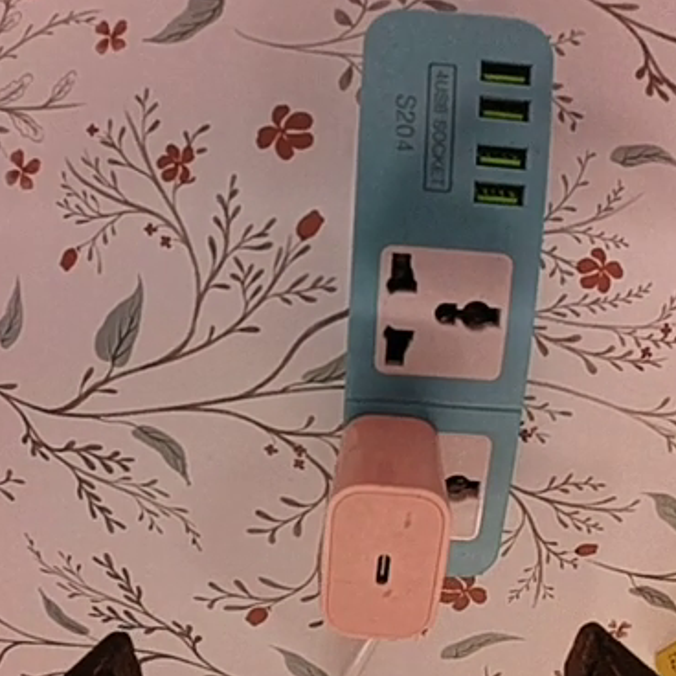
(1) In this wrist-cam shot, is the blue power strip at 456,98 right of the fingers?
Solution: Yes.
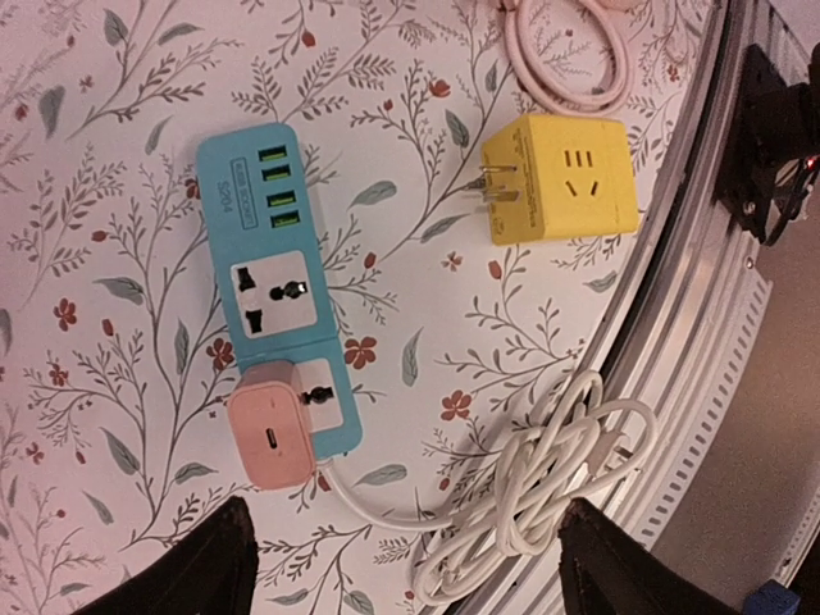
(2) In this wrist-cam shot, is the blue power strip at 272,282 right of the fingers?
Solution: No.
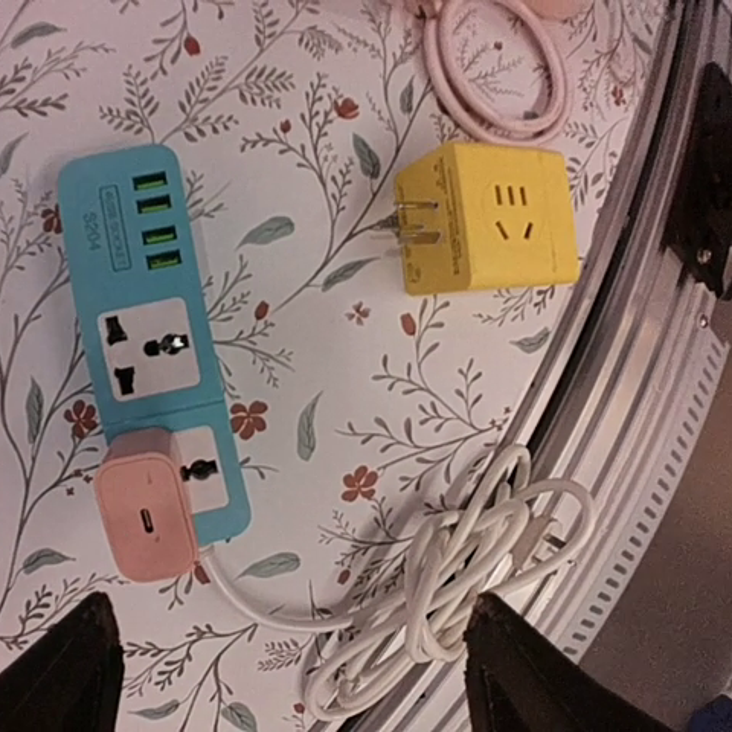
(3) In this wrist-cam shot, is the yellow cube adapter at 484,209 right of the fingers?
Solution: Yes.
